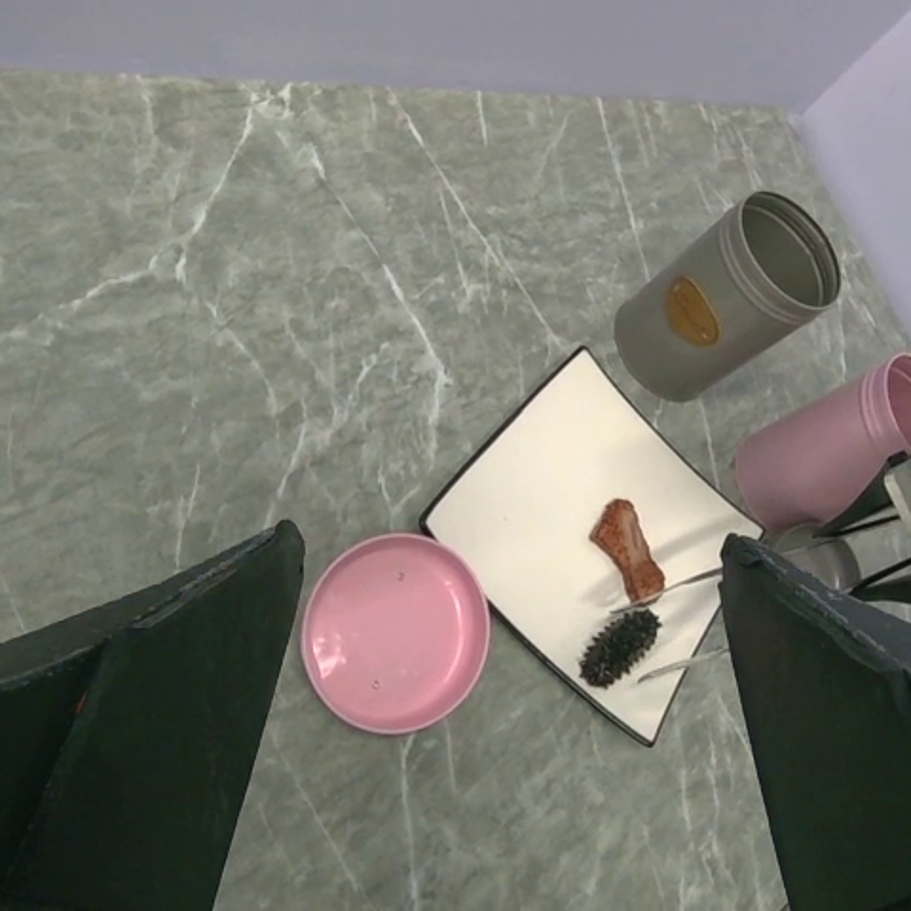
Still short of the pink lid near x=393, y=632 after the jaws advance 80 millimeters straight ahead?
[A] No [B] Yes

B

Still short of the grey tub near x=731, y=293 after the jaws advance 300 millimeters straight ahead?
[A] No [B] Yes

B

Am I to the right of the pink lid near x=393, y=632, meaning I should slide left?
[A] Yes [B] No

A

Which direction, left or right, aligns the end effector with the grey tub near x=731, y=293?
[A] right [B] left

A

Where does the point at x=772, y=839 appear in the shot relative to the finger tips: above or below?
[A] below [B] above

A

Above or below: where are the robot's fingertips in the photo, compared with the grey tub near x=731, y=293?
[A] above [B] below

B

